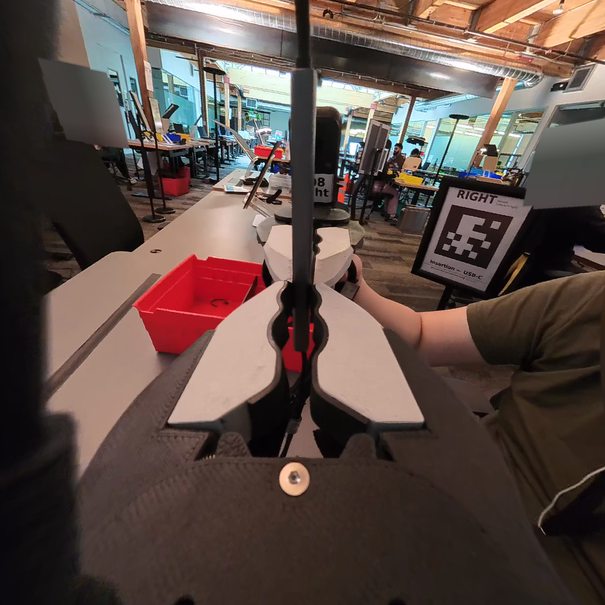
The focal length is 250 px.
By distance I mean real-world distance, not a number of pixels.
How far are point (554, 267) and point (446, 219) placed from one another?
1.242 metres

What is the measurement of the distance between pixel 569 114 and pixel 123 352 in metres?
8.052

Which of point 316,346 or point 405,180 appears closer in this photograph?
point 316,346

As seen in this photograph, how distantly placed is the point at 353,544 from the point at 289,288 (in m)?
0.093

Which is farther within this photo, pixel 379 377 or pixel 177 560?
pixel 379 377

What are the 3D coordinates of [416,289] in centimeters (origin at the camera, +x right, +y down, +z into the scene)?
(110.7, -12.7, 246.0)

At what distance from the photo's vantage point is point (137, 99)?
2499mm

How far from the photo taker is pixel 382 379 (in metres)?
0.075

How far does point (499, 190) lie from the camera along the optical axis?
2.138 ft

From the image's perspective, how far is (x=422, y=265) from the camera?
860 millimetres

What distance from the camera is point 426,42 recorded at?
4.509 meters

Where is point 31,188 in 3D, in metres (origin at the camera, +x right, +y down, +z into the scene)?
(-0.702, -0.296, 0.658)

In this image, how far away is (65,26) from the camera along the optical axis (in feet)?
14.751

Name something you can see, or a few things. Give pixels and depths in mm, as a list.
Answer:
- grey table (98, 311): 509 mm
- red bin (183, 314): 377 mm

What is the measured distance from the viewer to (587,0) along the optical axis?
3734 millimetres

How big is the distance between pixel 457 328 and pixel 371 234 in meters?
3.726

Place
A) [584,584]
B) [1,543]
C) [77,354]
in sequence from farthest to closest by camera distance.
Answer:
[77,354]
[584,584]
[1,543]

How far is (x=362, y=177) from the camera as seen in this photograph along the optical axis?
202.1 cm
